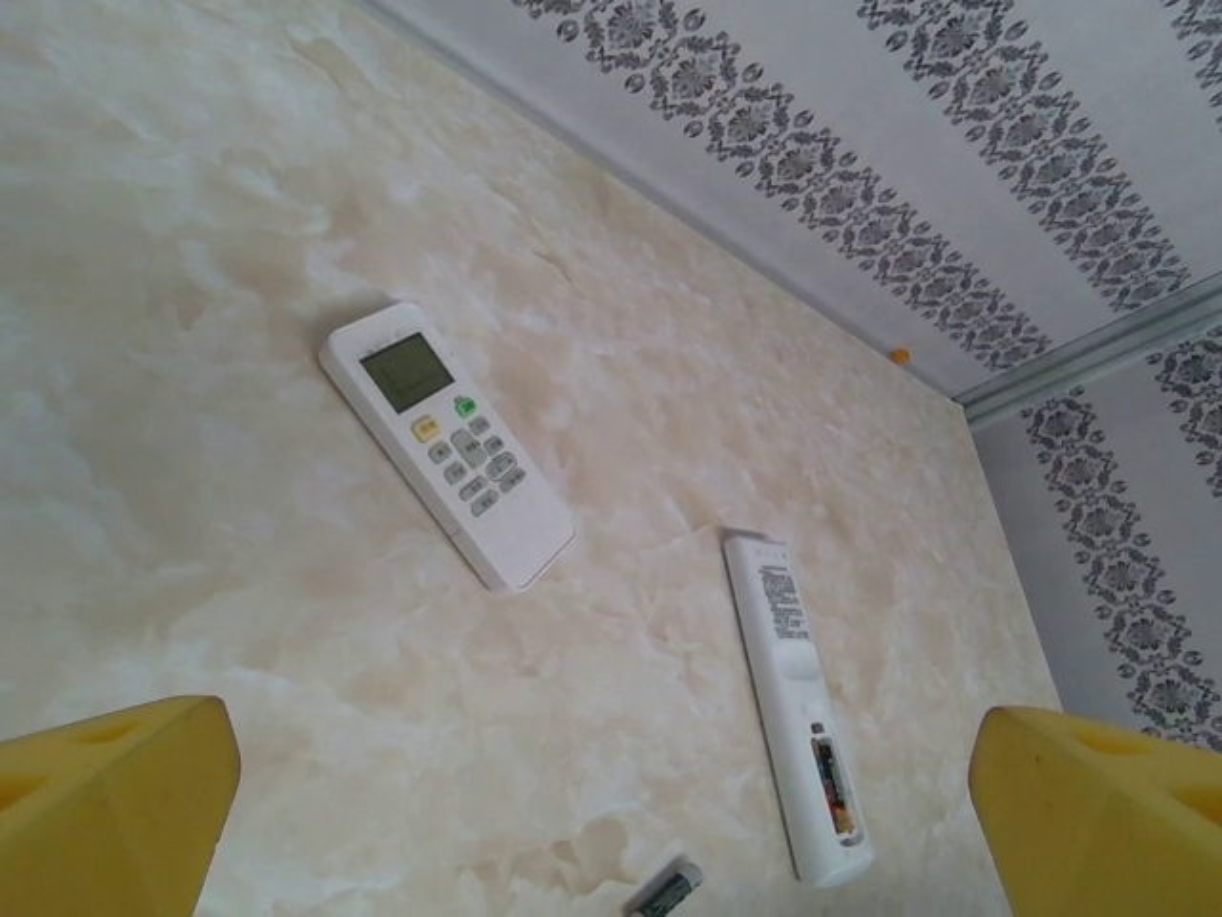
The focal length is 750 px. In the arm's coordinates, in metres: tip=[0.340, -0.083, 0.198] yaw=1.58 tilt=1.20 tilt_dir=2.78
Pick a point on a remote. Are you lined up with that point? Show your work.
Remote: at (793, 698)
Where the gripper would land if lowered straight down: (159, 861)
Offset right in the picture ≈ 0.278 m
Offset up in the picture ≈ 0.097 m
Picture right, in the arm's axes = (cos(yaw), sin(yaw)) = (cos(1.58), sin(1.58)) = (-0.009, 1.000)
Picture up, in the arm's axes = (-sin(yaw), cos(yaw)) = (-1.000, -0.009)
Move = offset right · picture right + offset up · picture up = 0.278 · (-0.009, 1.000) + 0.097 · (-1.000, -0.009) = (-0.100, 0.277) m
Target = tip + move = (0.340, -0.083) + (-0.100, 0.277) = (0.240, 0.194) m
Distance to move = √((-0.100)² + 0.277²) = 0.294 m
Lined up (within 0.02 m)? 0.294 ≥ 0.02, so no
